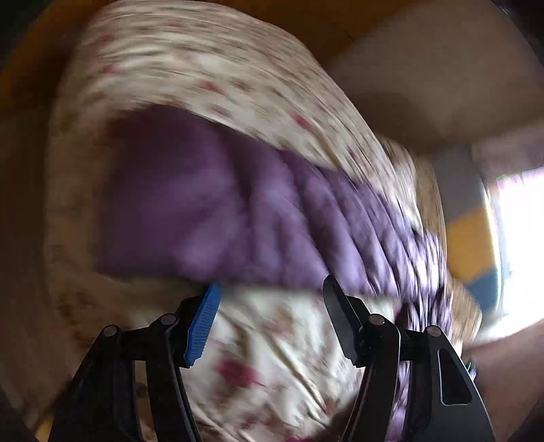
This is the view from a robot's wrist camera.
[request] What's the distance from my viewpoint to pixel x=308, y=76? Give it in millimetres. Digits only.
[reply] 348
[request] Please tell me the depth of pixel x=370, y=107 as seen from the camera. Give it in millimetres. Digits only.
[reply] 1159
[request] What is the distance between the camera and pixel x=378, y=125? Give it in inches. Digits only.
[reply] 46.1
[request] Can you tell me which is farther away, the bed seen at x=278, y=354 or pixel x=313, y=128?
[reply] pixel x=313, y=128
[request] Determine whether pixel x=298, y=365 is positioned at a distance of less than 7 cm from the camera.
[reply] Nope.
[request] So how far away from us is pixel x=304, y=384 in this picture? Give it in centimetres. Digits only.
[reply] 12.7
